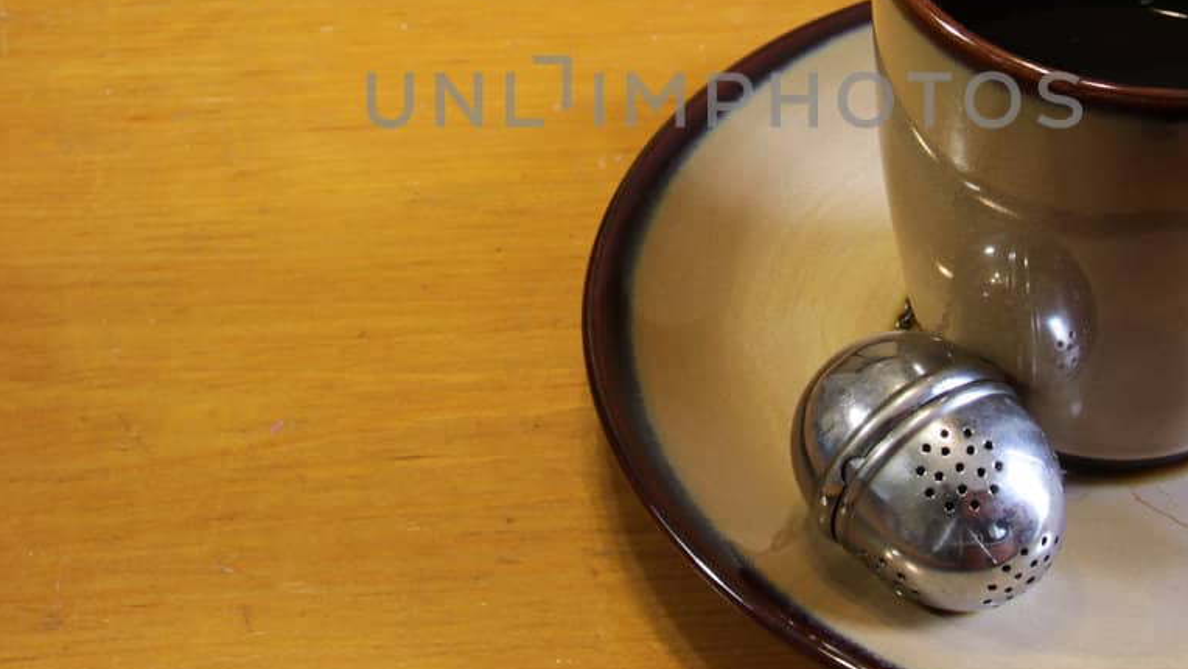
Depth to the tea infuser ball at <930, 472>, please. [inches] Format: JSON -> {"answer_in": 17.9}
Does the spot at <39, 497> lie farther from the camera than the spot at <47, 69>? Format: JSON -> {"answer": false}
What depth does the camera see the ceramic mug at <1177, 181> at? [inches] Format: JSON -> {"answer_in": 17.2}
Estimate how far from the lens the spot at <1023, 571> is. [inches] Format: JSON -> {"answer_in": 17.9}
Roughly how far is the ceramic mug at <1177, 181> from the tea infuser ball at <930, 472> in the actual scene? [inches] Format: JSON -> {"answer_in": 2.2}
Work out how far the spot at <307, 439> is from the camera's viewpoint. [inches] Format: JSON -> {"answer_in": 20.3}
